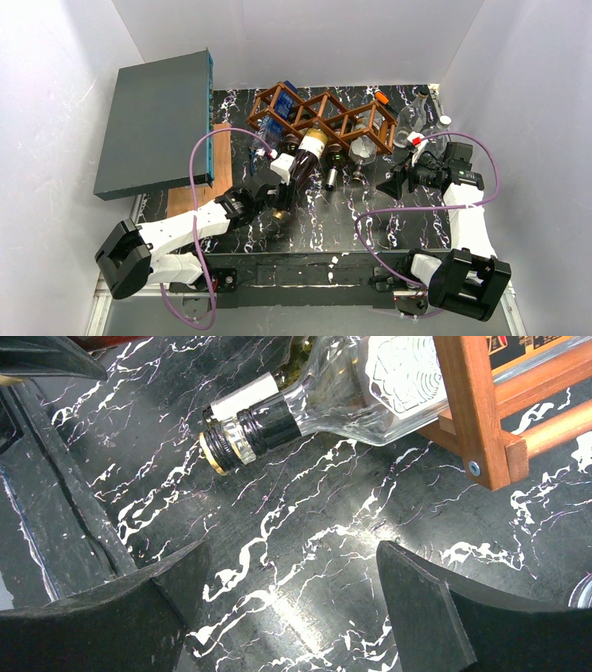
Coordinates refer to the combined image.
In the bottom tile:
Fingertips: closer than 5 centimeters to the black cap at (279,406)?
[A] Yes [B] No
B
